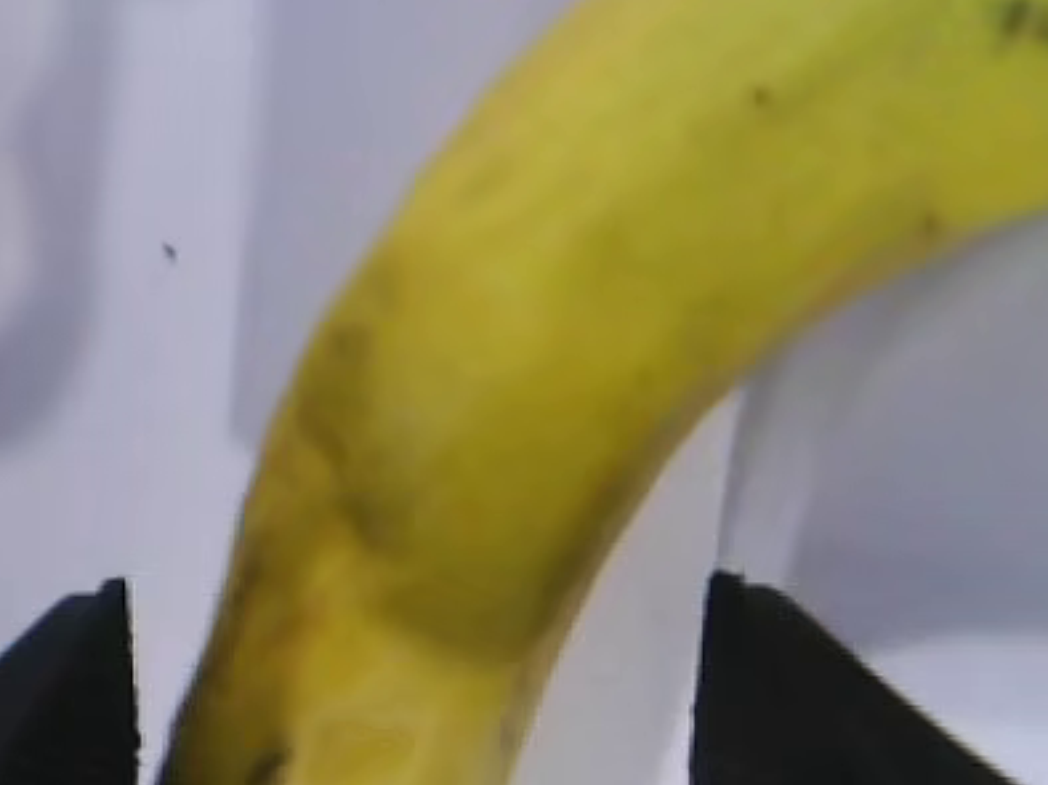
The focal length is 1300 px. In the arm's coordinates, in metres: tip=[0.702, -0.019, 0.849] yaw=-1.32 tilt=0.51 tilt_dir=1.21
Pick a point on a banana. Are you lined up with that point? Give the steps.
Banana: at (980, 22)
Going straight down, the gripper lands at: (408, 674)
Error right in the image ≈ 0.045 m
Error up in the image ≈ 0.055 m
Image right, in the arm's axes = (cos(yaw), sin(yaw)) = (cos(-1.32), sin(-1.32)) = (0.248, -0.969)
Image up, in the arm's axes = (-sin(yaw), cos(yaw)) = (0.969, 0.248)
Move = error right × image right + error up × image up = 0.045 × (0.248, -0.969) + 0.055 × (0.969, 0.248) = (0.064, -0.030) m
Target = tip + move = (0.702, -0.019) + (0.064, -0.030) = (0.766, -0.049) m
Distance to move = √(0.064² + (-0.030)²) = 0.071 m
Lined up (within 0.02 m)? 0.071 ≥ 0.02, so no
